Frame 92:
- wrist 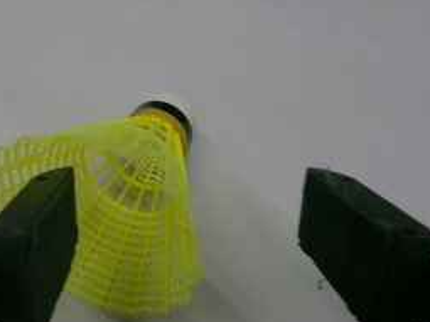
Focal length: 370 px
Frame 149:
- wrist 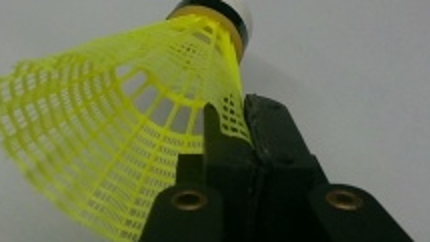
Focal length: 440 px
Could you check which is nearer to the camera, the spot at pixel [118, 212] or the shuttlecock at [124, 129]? The spot at pixel [118, 212] is in front.
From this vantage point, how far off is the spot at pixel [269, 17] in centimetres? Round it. That's 20 cm.
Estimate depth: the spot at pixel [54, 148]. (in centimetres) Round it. Approximately 13 cm.
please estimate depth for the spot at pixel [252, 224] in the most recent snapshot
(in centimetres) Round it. Looks like 8 cm.
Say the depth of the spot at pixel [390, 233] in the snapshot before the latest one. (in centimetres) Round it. It's about 7 cm away.
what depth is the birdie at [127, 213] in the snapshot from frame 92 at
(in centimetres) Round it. It's about 13 cm away.
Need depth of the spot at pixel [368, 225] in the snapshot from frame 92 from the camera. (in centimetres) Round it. Roughly 8 cm.
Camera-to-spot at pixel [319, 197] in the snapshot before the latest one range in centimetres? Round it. 9 cm from the camera.
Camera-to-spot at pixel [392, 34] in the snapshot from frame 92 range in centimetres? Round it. I'd say 25 cm.
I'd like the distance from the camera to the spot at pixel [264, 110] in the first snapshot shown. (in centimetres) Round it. Depth: 19 cm.
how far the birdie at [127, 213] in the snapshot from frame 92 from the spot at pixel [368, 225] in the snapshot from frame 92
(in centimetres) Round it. The distance is about 8 cm.
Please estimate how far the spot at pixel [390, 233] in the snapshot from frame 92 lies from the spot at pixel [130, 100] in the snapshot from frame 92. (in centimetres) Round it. ~13 cm
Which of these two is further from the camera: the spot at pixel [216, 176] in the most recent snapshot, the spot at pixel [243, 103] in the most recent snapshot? The spot at pixel [243, 103] in the most recent snapshot is further.
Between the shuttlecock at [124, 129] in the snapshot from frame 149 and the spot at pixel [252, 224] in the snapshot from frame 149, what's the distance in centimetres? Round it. Approximately 8 cm.
